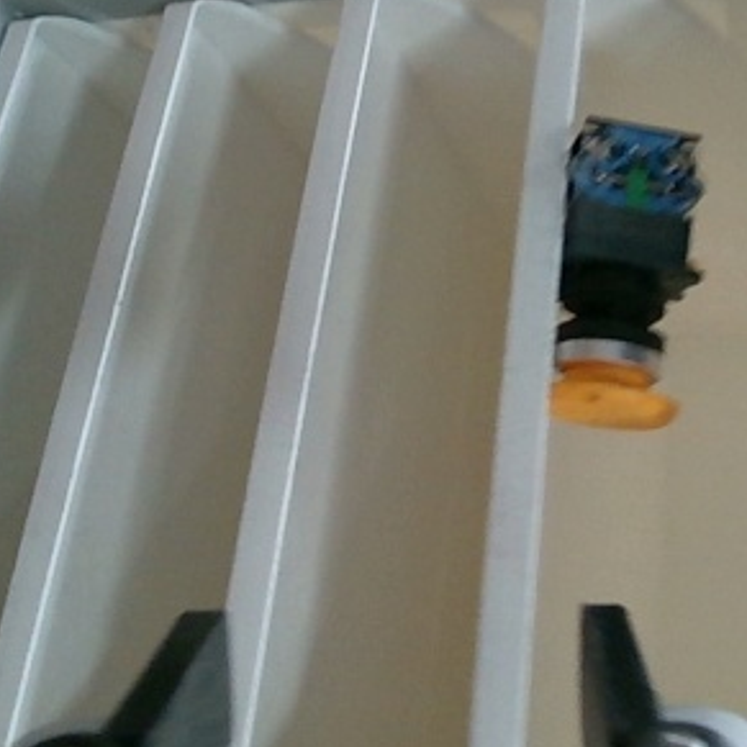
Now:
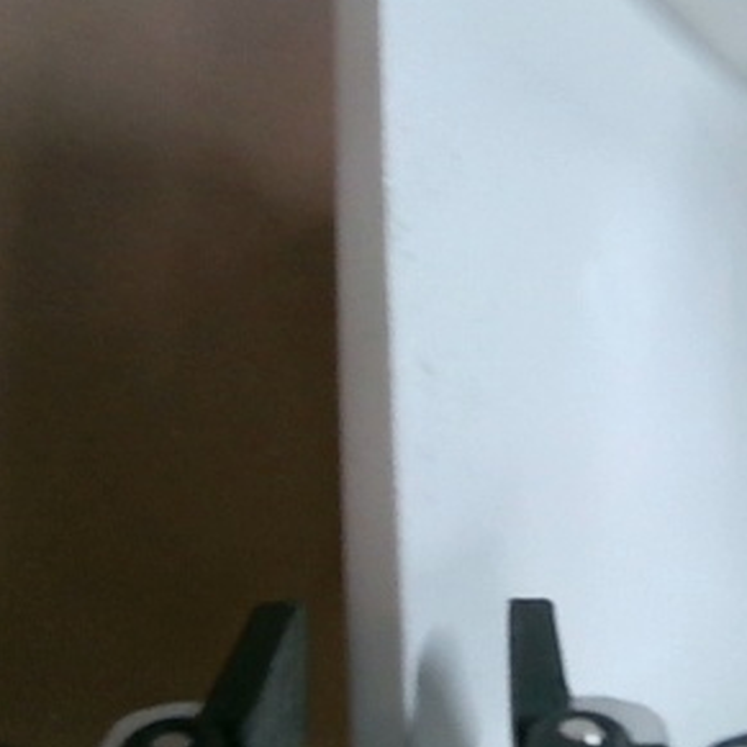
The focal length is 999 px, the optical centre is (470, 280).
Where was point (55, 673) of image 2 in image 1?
out of view
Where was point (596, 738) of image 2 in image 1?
on the gripper
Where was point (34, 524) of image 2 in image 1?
out of view
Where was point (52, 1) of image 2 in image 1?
out of view
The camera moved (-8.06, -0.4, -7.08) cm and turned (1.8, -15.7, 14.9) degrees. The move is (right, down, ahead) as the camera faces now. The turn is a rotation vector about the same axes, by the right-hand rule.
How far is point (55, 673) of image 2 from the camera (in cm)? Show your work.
Same point in image 1: out of view, so can't triangulate
Estimated depth ≈ 25.0 cm
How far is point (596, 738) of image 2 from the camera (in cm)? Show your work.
Same point in image 1: it moves with the camera, so can't triangulate
Estimated depth ≈ 11.0 cm
